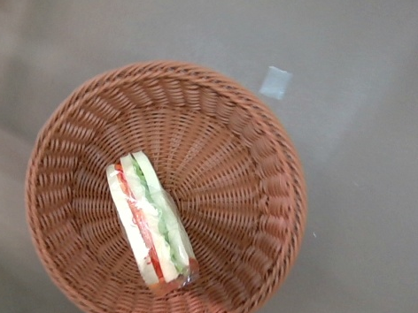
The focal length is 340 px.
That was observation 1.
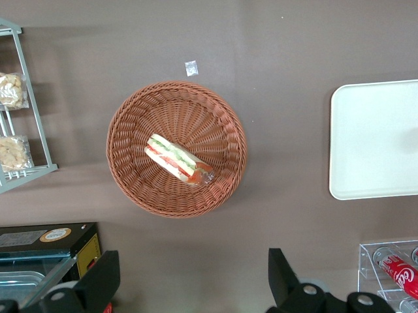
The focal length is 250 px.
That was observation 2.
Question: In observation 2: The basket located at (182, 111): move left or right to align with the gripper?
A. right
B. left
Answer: A

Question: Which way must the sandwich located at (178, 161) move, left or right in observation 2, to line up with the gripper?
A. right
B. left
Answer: A

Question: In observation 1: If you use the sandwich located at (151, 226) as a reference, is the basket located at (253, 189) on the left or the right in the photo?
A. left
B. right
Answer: B

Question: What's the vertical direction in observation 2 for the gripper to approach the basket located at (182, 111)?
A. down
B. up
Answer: B

